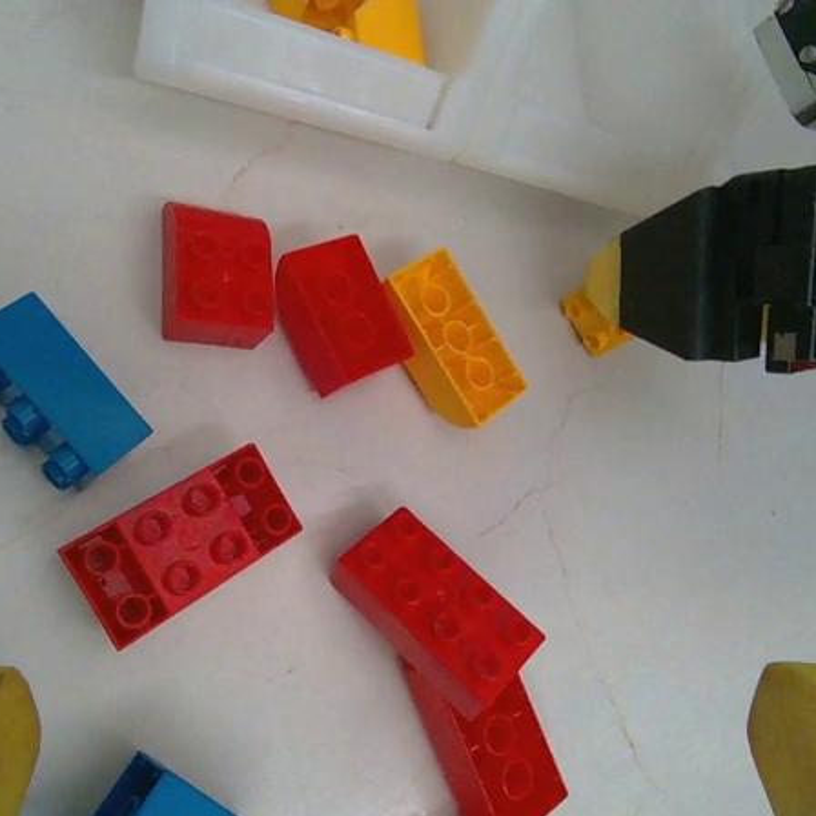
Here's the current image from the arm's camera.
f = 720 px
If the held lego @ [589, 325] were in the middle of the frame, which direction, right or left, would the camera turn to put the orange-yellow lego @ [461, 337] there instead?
Left
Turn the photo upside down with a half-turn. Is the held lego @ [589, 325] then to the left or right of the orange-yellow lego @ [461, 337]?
Left
